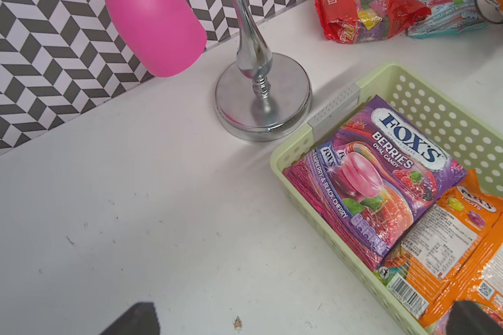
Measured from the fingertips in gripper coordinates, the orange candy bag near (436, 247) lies 14.5 cm to the right, 14.0 cm down and 16.1 cm forward.
